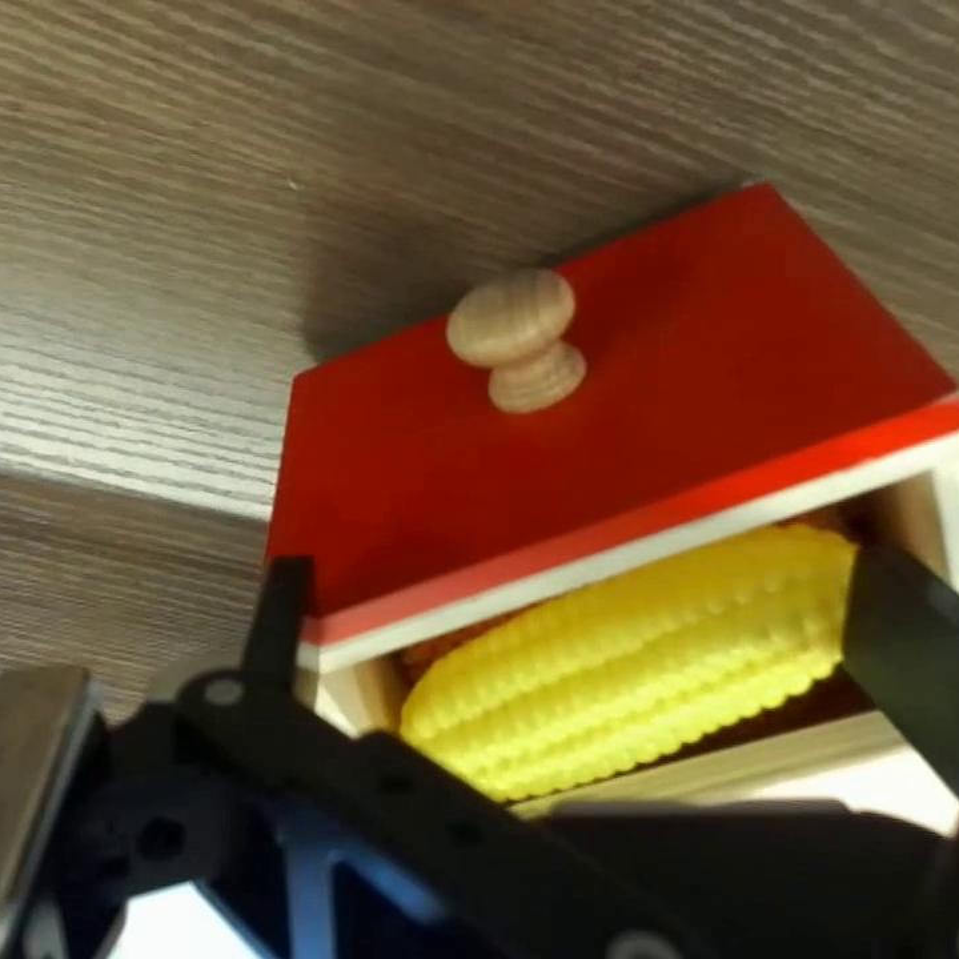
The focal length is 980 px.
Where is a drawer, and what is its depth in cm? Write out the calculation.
Pixel: (625, 414)
Edges: (273, 515), (954, 384)
Size in pixels = √((954 − 273)² + (515 − 384)²) = 693 px
Physical size ≈ 11.0 cm
Distance = focal length × physical size ÷ size in pixels = 980 × 11.0 ÷ 693 = 15.6 cm
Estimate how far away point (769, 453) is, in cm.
13.9
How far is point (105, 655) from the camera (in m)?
0.31
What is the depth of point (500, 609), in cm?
14.8
